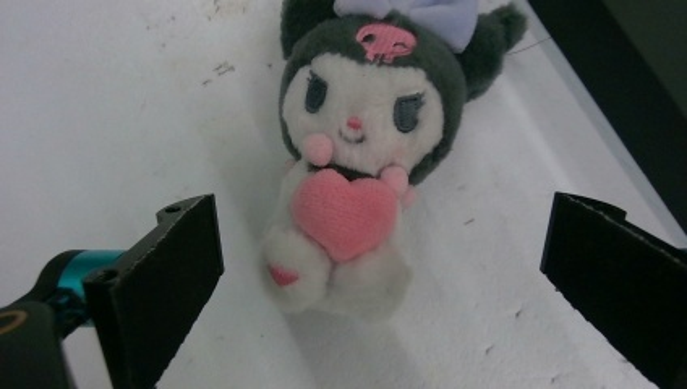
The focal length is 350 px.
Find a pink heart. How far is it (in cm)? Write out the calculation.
Pixel: (342, 209)
Opposite edges: (312, 177), (381, 241)
Span in the image = √((381 − 312)² + (241 − 177)²) = 94 px
Real span ≈ 2.6 cm
Distance from the camera = focal length × real span ÷ span in the image = 350 × 2.6 ÷ 94 = 9.7 cm
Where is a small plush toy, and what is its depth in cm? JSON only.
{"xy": [392, 60], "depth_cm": 10.3}
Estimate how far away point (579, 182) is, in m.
0.153
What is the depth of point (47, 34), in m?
0.161
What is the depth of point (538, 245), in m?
0.149
